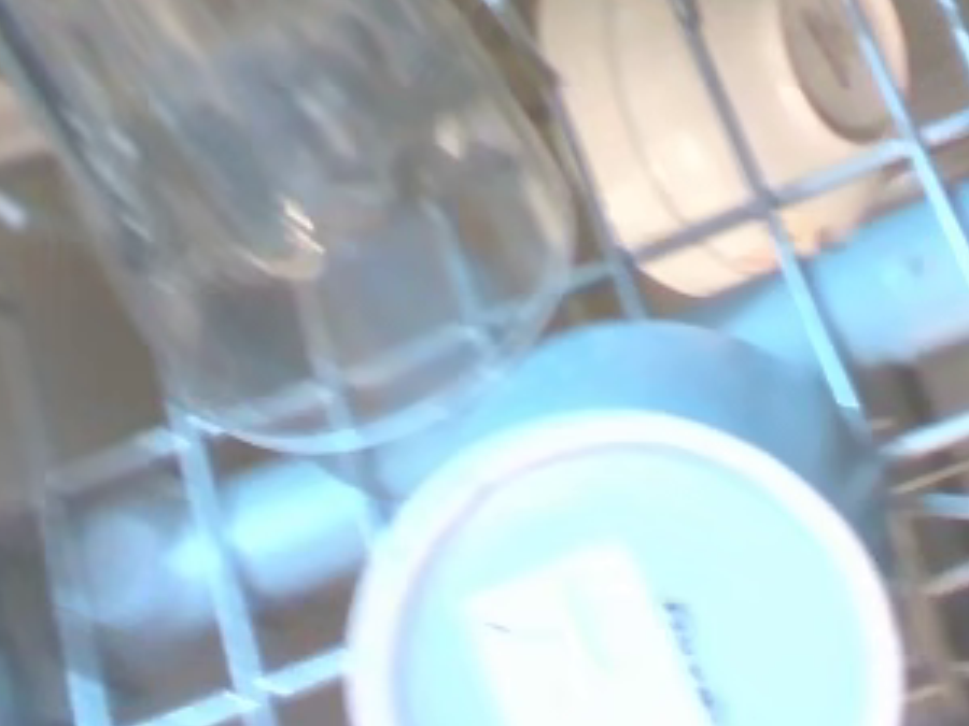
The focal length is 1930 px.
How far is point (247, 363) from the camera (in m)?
0.363
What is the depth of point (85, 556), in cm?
40.3
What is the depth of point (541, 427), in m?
0.271
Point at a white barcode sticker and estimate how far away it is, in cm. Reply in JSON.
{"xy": [583, 659], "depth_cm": 27.4}
